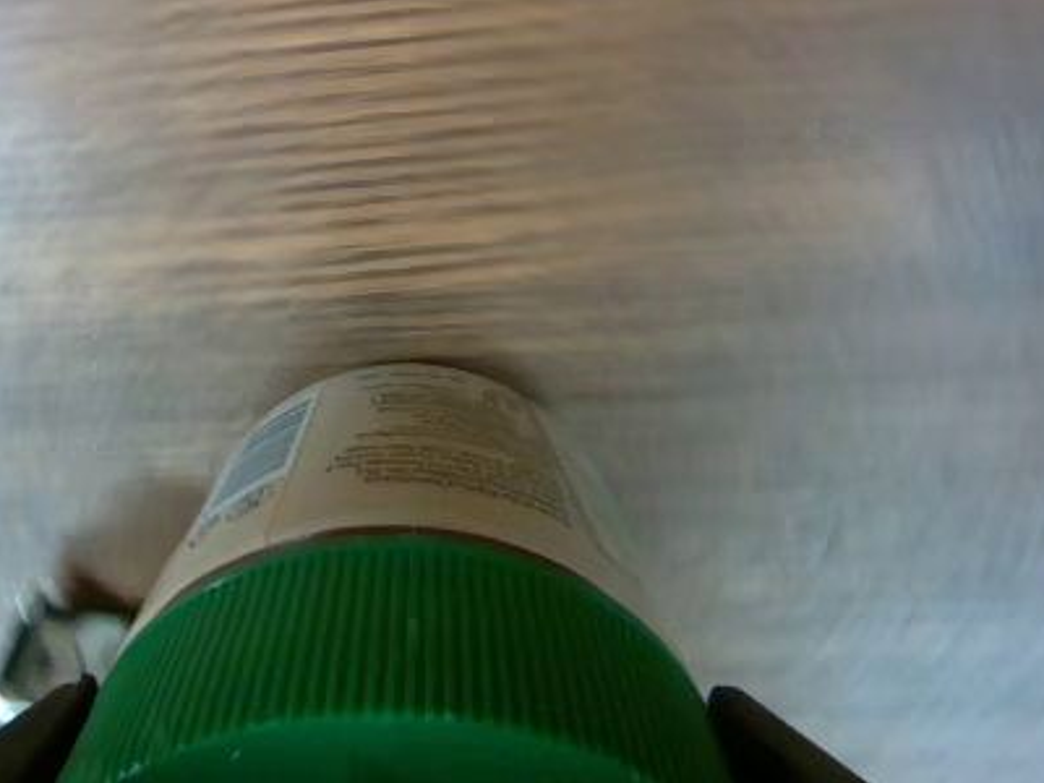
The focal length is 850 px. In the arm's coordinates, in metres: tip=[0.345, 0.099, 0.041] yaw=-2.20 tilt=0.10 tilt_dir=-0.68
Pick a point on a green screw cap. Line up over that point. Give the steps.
Green screw cap: at (387, 708)
Where the gripper would land: (401, 517)
Error right in the picture ~ -0.001 m
Error up in the picture ~ 0.027 m (measured parallel to the ground, though from here the point appears below the landing spot)
Picture right, in the arm's axes = (cos(yaw), sin(yaw)) = (cos(-2.20), sin(-2.20)) = (-0.589, -0.808)
Picture up, in the arm's axes = (-sin(yaw), cos(yaw)) = (0.808, -0.589)
Move = error right * picture right + error up * picture up = -0.001 * (-0.589, -0.808) + 0.027 * (0.808, -0.589) = (0.022, -0.015) m
New position = tip + move = (0.345, 0.099) + (0.022, -0.015) = (0.367, 0.084) m
Distance to move = sqrt(0.022**2 + (-0.015)**2) = 0.027 m
Already lined up (within 0.02 m)? 0.027 >= 0.02, so no
